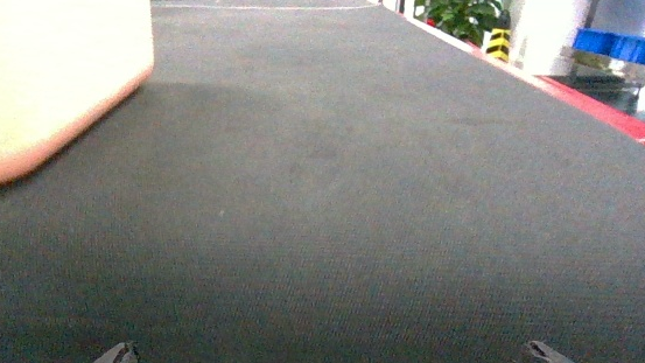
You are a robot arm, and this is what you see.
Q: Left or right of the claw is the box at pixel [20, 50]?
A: left
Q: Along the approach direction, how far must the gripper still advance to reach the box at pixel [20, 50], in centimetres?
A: 16.6 centimetres
